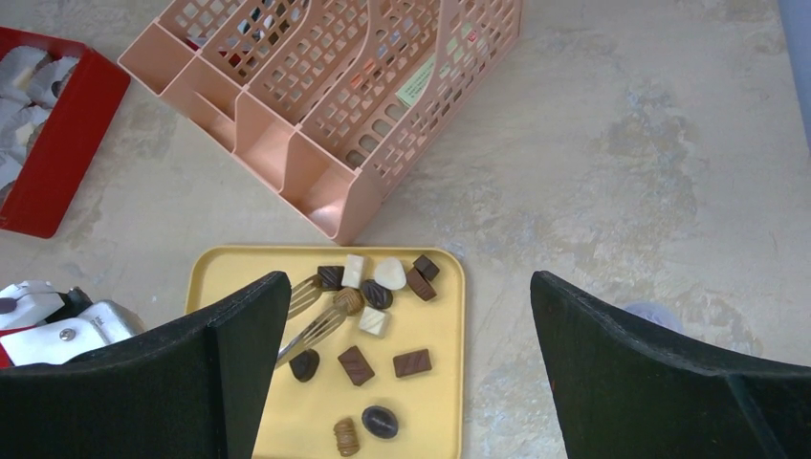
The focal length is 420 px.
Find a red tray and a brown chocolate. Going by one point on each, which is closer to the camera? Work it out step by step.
Red tray: pixel (40, 195), depth ≈ 49.8 cm
Brown chocolate: pixel (421, 286), depth ≈ 40.5 cm
Comparison: 40.5 < 49.8
Closer to the camera: brown chocolate
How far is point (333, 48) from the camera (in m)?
0.484
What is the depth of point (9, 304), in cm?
18.2
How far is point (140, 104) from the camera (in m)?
0.555
